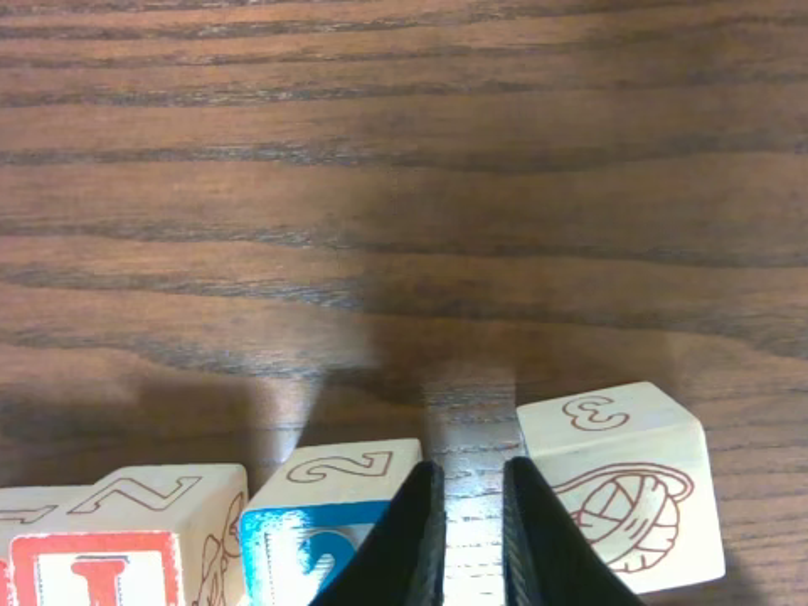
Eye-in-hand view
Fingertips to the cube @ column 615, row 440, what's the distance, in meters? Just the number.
0.028
